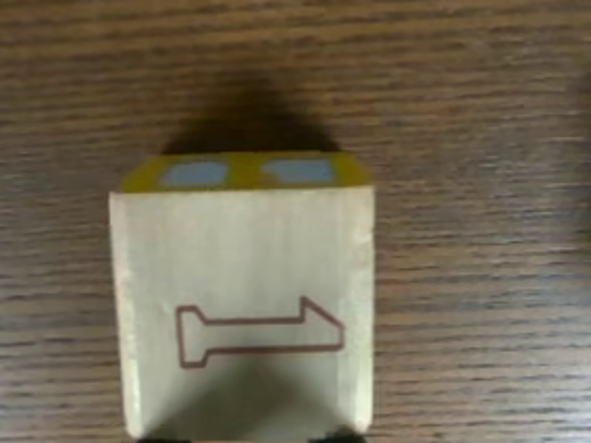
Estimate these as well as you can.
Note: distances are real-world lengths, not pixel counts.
Q: I want to know how far the point at (284, 321) is from the point at (383, 61).
A: Roughly 4 centimetres.
Q: What is the distance between the camera and the point at (494, 396)?
A: Roughly 11 centimetres from the viewpoint.
Q: What is the distance between the camera and the point at (542, 371)?
A: The point at (542, 371) sits about 11 centimetres away.
Q: Between the point at (369, 109) and the point at (350, 283), which is further from where the shot was taken?
A: The point at (369, 109) is further away.
